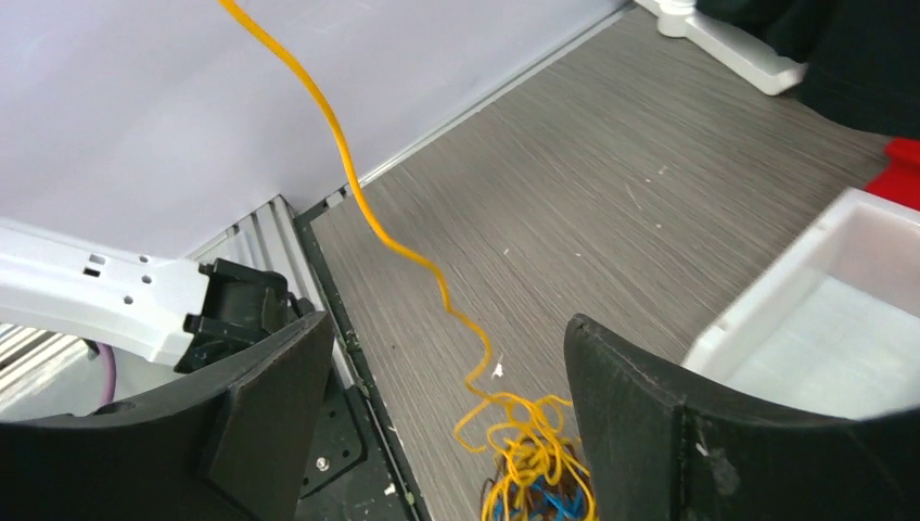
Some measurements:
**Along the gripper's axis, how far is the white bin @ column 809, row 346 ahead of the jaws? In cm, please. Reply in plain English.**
Estimated 7.6 centimetres.

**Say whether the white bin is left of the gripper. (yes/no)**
no

